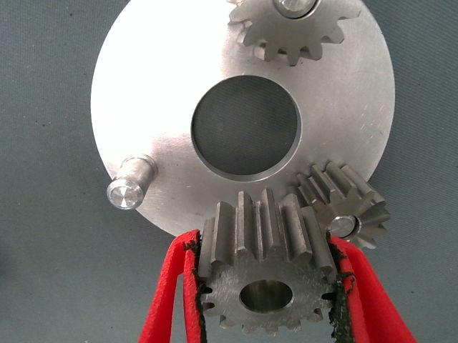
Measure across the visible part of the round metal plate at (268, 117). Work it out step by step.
Real size: about 13.7 cm
Edge pixels: (92, 117), (392, 117)
Apparent size = 392 - 92 = 300 px
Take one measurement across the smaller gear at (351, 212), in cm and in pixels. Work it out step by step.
Real size: about 4.0 cm
Edge pixels: (311, 174), (377, 236)
Apparent size = sqrt((377 - 311)^2 + (236 - 174)^2) = 91 px
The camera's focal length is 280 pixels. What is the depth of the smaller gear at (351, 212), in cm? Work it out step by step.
Distance from the camera = focal length * real size / apparent size = 280 * 4.0 / 91 = 12.3 cm
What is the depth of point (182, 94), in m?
0.12
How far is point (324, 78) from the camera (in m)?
0.12
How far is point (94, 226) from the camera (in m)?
0.16
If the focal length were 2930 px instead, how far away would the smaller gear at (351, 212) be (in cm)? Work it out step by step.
Distance from the camera = focal length * real size / apparent size = 2930 * 4.0 / 91 = 128.8 cm
